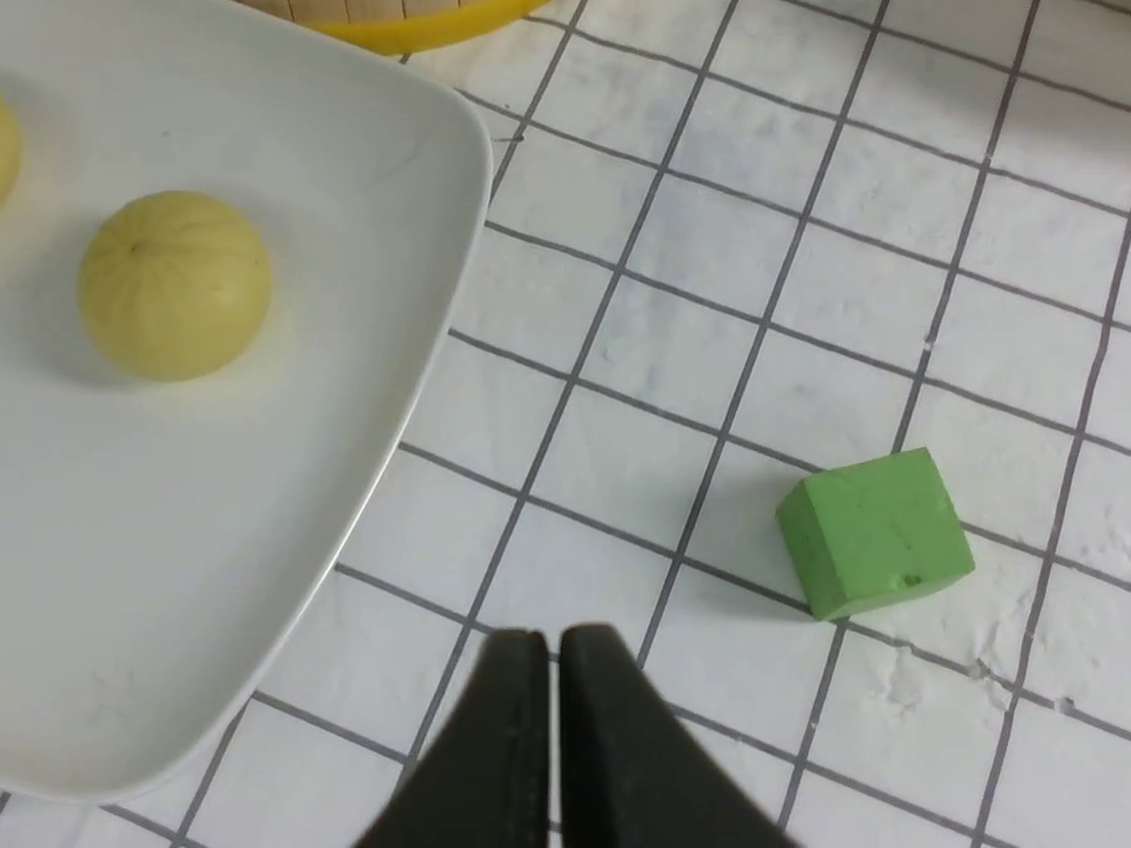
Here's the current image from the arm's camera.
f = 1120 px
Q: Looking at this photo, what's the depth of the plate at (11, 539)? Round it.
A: 0.32 metres
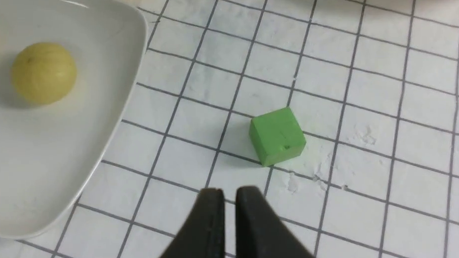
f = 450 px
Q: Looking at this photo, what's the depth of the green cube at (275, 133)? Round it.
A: 0.36 metres
